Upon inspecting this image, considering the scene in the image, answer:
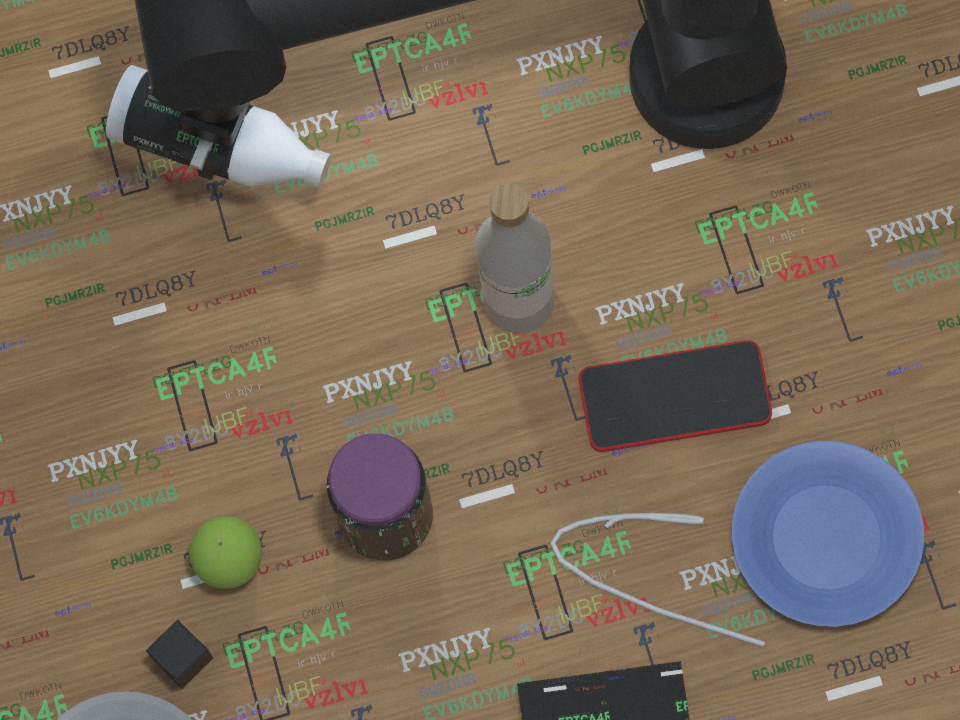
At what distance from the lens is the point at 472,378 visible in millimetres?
2393

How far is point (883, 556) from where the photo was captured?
7.620 ft

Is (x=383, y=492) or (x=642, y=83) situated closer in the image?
(x=383, y=492)

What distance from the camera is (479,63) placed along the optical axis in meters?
2.48

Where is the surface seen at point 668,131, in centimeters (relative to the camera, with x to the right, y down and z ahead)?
(16.2, -19.6, 243.2)

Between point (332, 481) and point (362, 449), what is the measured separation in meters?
0.04

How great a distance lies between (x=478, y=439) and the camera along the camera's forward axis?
2377mm

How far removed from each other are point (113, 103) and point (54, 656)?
45.9cm

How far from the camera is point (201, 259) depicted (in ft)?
8.00

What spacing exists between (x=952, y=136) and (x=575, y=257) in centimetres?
34.2

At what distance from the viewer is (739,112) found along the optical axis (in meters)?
2.42

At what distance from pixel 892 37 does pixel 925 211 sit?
0.538 ft

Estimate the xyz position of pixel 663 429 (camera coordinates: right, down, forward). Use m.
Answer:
(0.153, 0.058, 2.363)

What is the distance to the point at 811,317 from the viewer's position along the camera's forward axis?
7.861 ft

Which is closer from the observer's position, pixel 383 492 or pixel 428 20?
pixel 383 492

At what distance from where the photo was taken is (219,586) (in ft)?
7.60
